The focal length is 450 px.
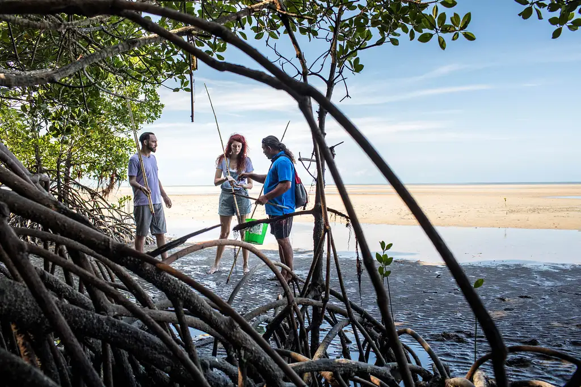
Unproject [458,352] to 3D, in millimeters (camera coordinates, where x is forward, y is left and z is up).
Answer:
(3229, -1208, -1140)

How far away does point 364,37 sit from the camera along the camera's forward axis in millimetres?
2520

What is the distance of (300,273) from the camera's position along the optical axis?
6.49 m

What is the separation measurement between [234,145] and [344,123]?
5238mm

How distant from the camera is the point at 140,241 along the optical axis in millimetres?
5688

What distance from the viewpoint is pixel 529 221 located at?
1506cm

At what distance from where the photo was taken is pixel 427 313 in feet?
14.2

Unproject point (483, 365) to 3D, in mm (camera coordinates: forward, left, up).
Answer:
(2906, -1248, -1115)

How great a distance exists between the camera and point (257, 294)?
4863mm

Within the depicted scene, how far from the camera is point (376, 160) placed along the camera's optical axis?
2.07 feet

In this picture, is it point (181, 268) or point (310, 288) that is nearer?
point (310, 288)

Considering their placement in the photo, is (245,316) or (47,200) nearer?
(47,200)

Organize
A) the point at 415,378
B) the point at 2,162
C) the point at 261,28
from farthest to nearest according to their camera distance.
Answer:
the point at 261,28
the point at 415,378
the point at 2,162

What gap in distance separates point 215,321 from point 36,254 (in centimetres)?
52

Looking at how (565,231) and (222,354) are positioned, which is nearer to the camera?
(222,354)

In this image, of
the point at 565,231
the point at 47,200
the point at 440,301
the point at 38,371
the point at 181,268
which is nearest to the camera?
the point at 38,371

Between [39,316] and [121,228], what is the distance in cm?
748

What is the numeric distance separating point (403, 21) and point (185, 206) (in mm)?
25175

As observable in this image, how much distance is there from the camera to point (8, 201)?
3.46 ft

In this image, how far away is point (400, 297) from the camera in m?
4.99

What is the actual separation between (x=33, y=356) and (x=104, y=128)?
8.70 metres

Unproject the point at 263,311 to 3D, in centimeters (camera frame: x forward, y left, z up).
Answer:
(205, 12, -54)

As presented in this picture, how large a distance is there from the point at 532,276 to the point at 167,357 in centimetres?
646
